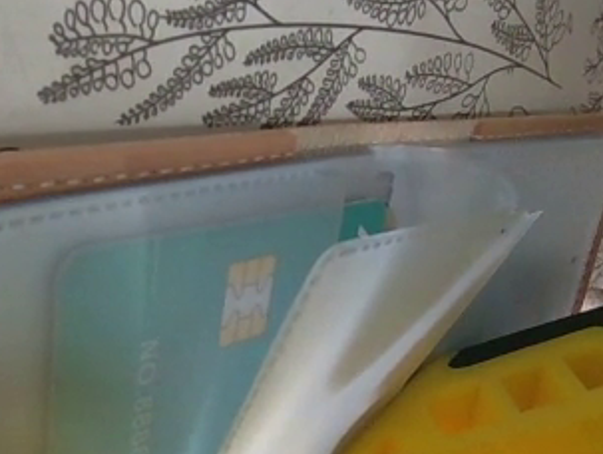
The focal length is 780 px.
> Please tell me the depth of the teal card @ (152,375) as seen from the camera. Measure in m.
0.092 meters.
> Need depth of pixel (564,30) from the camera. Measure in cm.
15.4 centimeters.
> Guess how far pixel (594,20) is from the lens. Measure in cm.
16.1 centimeters.
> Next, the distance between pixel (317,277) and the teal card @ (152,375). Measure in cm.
2.9 centimeters.
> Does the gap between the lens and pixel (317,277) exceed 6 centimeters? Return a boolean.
True
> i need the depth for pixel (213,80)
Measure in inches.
3.7 inches.
